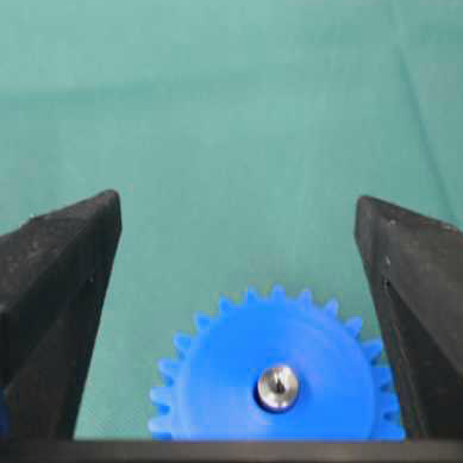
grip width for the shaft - 0.013 m
